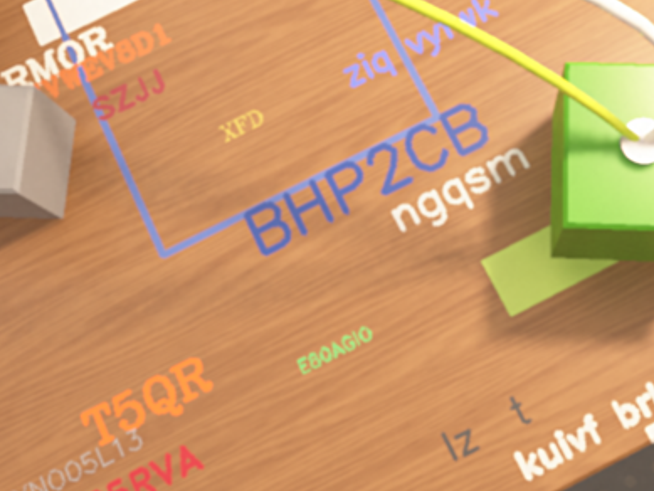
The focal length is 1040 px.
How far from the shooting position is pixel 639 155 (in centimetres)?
44.2

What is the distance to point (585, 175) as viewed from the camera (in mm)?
449

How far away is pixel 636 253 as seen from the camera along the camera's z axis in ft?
1.618

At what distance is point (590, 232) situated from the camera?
45.5 centimetres

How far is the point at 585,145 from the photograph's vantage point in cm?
45.1

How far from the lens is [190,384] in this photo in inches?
21.00

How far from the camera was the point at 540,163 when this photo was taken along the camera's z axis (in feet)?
1.742

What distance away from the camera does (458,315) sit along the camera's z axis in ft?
1.712

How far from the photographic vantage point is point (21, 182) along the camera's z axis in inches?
19.90
